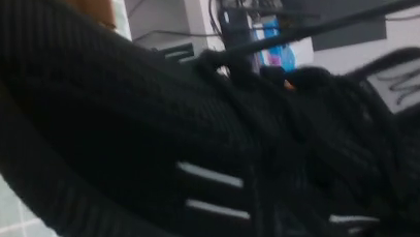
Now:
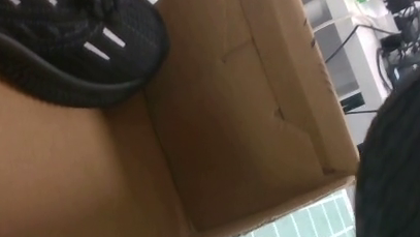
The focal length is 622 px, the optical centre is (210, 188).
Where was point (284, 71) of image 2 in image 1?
out of view
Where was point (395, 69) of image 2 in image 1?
[225, 13]
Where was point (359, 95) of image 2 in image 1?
[186, 26]
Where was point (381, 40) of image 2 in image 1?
out of view
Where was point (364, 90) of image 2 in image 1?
[191, 22]
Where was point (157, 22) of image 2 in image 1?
out of view
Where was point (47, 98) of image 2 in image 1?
out of view
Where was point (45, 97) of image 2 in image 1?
out of view
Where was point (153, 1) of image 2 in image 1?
out of view
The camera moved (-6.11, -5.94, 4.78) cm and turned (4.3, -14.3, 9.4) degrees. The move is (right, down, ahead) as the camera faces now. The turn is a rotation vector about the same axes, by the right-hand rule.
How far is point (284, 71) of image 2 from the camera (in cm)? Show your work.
Same point in image 1: out of view, so can't triangulate
Depth ≈ 36.1 cm
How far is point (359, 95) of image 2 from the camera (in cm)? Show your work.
Same point in image 1: (186, 26)
Lens distortion: small
Corrected for the turn = (186, 26) rotated by (-4.3, 14.3, -9.4) degrees = (319, 66)
Disparity in x = 319 - 359 = -40 px
Pixels from centre = 319 - 210 = 109 px
Depth = (focal length × move right - pixels from centre × move ahead) / disparity = (622 × (-6.11) - 109 × 4.78) / (-40) = (-3800.42 - 521.02) / (-40) = -4321.44 / (-40) = 108.0 cm
